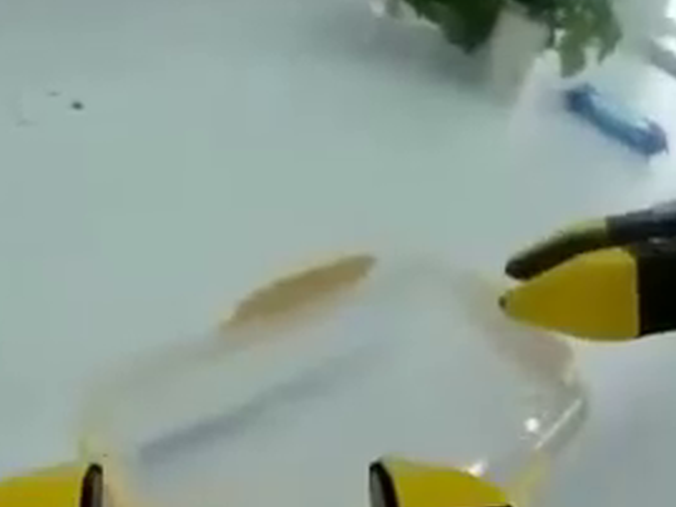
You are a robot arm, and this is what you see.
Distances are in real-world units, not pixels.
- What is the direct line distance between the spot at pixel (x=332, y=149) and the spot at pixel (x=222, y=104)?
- 11.6 centimetres
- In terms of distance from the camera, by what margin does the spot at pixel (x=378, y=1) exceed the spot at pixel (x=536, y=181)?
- 53.4 centimetres
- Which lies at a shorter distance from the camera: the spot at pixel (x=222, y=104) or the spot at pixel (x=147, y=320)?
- the spot at pixel (x=147, y=320)
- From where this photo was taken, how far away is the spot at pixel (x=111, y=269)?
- 27.7 centimetres
